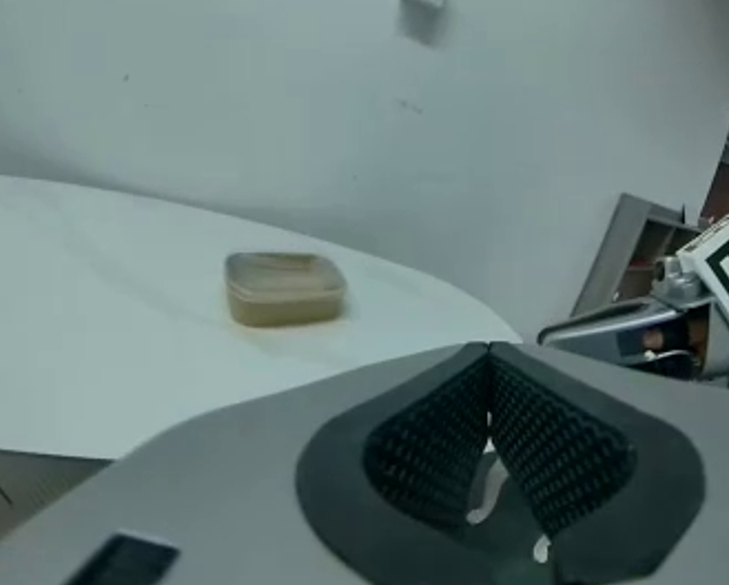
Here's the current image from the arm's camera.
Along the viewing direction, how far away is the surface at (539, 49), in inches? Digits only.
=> 24.3
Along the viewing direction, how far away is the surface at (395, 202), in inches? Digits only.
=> 30.9
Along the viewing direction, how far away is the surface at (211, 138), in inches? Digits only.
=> 24.9
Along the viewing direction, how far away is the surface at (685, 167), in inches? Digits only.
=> 39.3
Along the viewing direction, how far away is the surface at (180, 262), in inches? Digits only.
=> 21.3
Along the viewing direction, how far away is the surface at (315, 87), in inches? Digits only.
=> 24.0
